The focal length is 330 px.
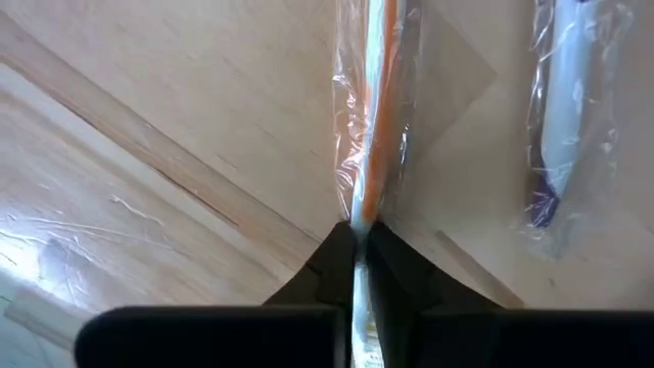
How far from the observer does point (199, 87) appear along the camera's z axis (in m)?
0.088

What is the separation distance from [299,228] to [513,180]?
0.064 m

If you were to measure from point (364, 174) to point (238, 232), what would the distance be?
43 millimetres

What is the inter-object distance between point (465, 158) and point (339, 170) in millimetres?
36

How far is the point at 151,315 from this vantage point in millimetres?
35

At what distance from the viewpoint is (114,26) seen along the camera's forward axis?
8.3 cm

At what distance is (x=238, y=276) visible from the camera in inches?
4.23

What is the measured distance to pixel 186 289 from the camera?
11.0 cm

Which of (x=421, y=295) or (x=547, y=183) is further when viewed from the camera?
(x=547, y=183)

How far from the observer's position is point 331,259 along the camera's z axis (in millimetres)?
80

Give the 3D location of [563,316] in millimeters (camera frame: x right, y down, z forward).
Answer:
(26, 14, 36)

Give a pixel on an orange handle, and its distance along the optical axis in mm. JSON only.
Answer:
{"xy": [373, 143], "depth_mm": 88}

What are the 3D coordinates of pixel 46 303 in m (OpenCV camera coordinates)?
(-0.097, 0.040, 0.112)

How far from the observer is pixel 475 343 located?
39 mm

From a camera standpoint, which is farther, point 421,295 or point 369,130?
point 369,130

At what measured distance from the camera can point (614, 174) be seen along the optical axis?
9.3 centimetres

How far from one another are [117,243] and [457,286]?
101 millimetres
